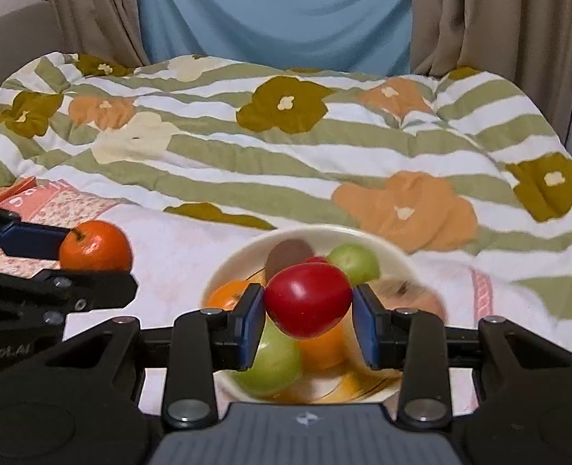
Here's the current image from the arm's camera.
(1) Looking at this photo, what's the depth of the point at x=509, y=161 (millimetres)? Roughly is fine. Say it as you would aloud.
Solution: eight hundred forty-seven millimetres
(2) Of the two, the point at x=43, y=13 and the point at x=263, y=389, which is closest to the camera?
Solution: the point at x=263, y=389
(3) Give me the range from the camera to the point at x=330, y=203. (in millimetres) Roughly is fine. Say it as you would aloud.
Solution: seven hundred fifty millimetres
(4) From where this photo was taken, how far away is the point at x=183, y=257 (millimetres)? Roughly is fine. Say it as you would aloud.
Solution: four hundred eighteen millimetres
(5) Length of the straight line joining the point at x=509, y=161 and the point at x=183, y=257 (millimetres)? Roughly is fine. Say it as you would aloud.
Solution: seven hundred ninety-six millimetres
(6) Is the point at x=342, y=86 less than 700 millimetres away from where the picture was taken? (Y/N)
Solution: N
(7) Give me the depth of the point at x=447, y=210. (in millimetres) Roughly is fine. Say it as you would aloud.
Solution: six hundred ninety-eight millimetres
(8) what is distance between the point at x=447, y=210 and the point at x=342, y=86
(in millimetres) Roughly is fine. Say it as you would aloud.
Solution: six hundred twenty millimetres
